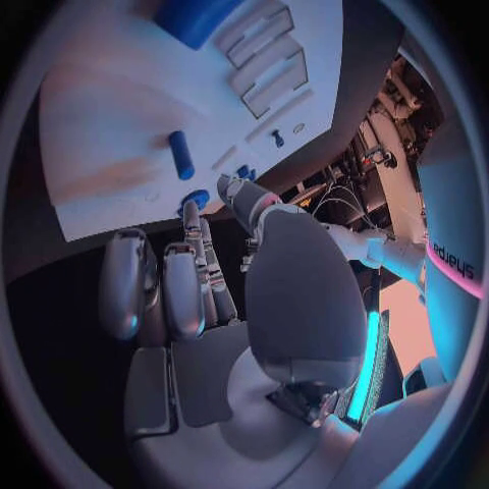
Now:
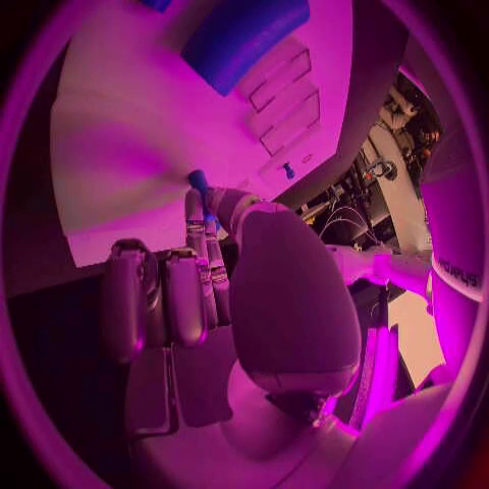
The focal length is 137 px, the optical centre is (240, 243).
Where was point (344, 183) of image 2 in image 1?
[343, 167]
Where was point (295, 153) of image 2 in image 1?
[285, 121]
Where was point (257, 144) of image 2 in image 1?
[241, 106]
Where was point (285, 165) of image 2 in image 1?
[274, 133]
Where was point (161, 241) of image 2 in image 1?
[147, 213]
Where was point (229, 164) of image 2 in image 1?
[214, 129]
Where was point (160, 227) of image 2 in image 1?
[146, 198]
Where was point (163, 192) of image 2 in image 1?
[146, 158]
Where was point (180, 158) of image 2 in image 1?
[161, 122]
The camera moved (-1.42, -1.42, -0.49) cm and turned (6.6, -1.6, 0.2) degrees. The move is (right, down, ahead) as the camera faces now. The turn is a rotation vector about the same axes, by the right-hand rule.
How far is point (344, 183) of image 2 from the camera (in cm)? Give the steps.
In image 1: (343, 167)
Lens distortion: too large to triangulate
Depth ≈ 57.7 cm
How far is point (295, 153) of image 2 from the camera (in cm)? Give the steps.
In image 1: (285, 121)
Lens distortion: too large to triangulate
Depth ≈ 18.7 cm
